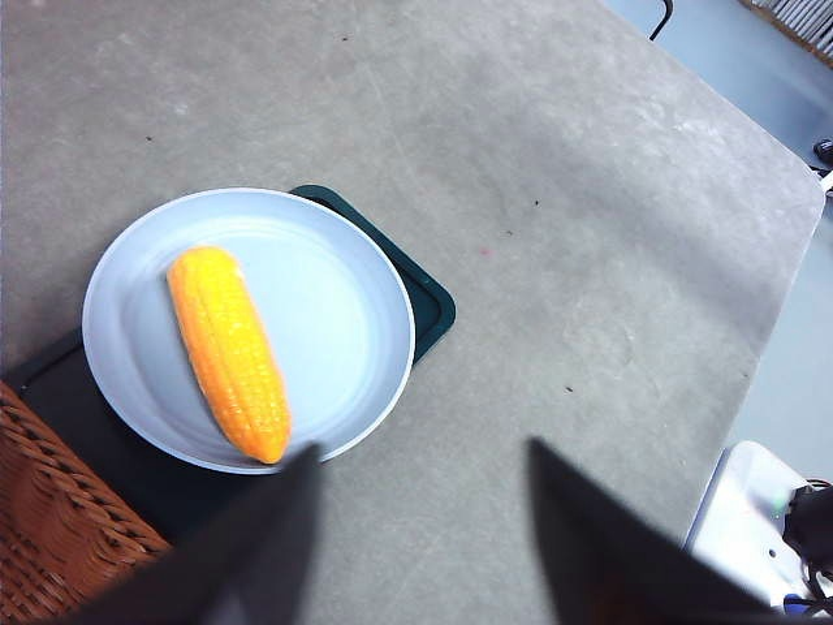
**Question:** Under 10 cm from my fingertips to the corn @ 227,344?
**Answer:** No

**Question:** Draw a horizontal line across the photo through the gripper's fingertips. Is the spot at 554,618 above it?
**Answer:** No.

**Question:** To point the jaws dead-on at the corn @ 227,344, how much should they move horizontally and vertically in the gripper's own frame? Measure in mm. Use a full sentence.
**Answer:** The sideways and vertical offset from the gripper's axis to the corn @ 227,344 is 117 mm to the left and 67 mm down.

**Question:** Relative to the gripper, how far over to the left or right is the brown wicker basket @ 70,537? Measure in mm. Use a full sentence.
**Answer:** The TCP must translate sideways to align with the brown wicker basket @ 70,537, by 167 mm to the left.

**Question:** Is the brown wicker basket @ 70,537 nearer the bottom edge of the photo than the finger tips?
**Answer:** Yes.

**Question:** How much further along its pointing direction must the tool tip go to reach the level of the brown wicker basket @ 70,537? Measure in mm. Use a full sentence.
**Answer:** In the pointing direction, the distance still to close between the jaws and the brown wicker basket @ 70,537 is 118 mm.

